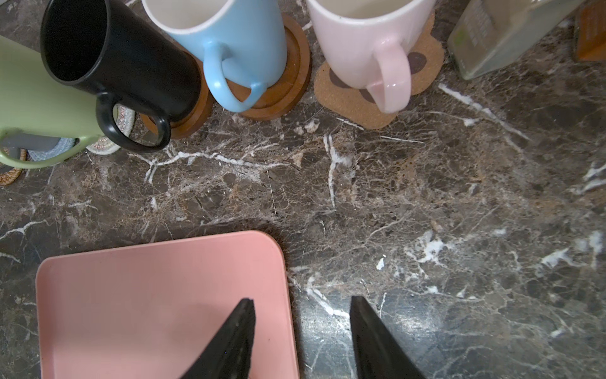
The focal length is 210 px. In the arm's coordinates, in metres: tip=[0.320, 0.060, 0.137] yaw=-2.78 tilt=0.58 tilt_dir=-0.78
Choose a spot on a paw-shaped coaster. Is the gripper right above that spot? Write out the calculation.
Paw-shaped coaster: pixel (352, 103)
Where the gripper would land: (333, 248)
Offset right in the image ≈ 0.022 m
Offset up in the image ≈ 0.135 m
Image right, in the arm's axes = (cos(yaw), sin(yaw)) = (cos(-2.78), sin(-2.78)) = (-0.935, -0.354)
Image up, in the arm's axes = (-sin(yaw), cos(yaw)) = (0.354, -0.935)
Move = offset right × image right + offset up × image up = 0.022 × (-0.935, -0.354) + 0.135 × (0.354, -0.935) = (0.027, -0.134) m
Goal = tip + move = (0.320, 0.060) + (0.027, -0.134) = (0.347, -0.074) m
Distance to move = √(0.027² + (-0.134)²) = 0.137 m
Lined up (within 0.02 m)? 0.137 ≥ 0.02, so no
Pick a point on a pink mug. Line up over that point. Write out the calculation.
Pink mug: pixel (367, 32)
Where the gripper would land: (333, 248)
Offset right in the image ≈ 0.032 m
Offset up in the image ≈ 0.129 m
Image right, in the arm's axes = (cos(yaw), sin(yaw)) = (cos(-2.78), sin(-2.78)) = (-0.935, -0.354)
Image up, in the arm's axes = (-sin(yaw), cos(yaw)) = (0.354, -0.935)
Move = offset right × image right + offset up × image up = 0.032 × (-0.935, -0.354) + 0.129 × (0.354, -0.935) = (0.016, -0.132) m
Goal = tip + move = (0.320, 0.060) + (0.016, -0.132) = (0.336, -0.072) m
Distance to move = √(0.016² + (-0.132)²) = 0.133 m
Lined up to begin with (within 0.02 m)? 0.133 ≥ 0.02, so no
